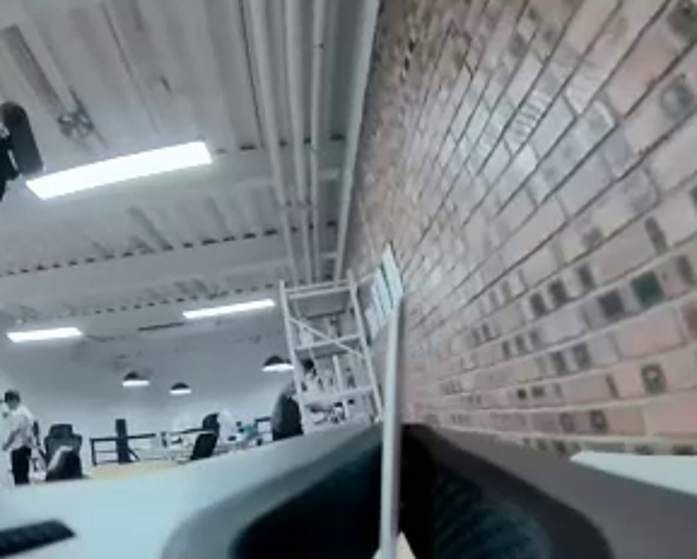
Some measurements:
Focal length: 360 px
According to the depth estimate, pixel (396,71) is 3.8 feet from the camera.
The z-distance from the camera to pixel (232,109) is 7.2 feet.
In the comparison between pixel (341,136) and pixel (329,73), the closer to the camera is pixel (329,73).
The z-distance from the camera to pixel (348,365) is 10.0 feet.
